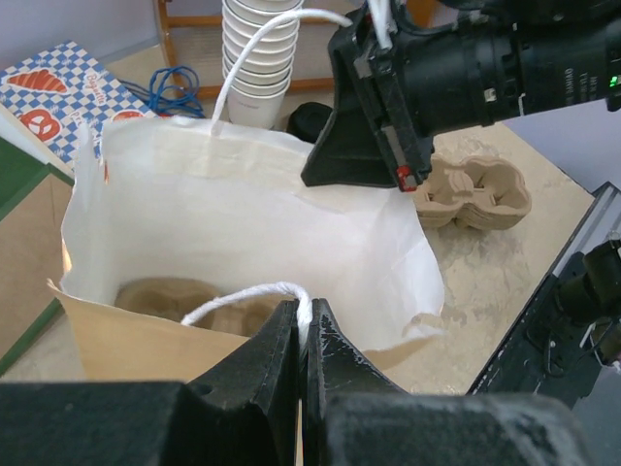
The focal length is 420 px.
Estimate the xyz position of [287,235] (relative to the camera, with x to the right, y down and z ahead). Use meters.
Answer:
(-0.018, 0.002, 0.349)

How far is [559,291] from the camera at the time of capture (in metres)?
0.59

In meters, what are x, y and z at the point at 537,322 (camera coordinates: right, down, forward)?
(0.320, 0.127, 0.571)

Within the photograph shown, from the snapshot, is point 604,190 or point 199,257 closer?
point 199,257

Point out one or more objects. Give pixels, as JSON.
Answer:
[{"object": "white cord handle", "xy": [239, 296]}]

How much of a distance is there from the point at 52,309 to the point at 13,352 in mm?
53

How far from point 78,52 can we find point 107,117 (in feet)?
0.40

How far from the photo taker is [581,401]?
529 mm

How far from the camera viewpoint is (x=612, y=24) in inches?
7.03

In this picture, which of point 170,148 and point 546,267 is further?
point 546,267

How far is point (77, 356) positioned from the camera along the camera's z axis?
0.45m

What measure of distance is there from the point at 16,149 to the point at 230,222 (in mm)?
329

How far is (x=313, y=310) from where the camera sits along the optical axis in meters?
0.13

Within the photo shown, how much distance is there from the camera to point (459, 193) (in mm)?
573

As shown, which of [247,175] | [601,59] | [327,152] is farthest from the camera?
[247,175]

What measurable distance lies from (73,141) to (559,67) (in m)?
0.54

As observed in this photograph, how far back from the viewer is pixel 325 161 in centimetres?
29.2

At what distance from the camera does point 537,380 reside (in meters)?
0.53
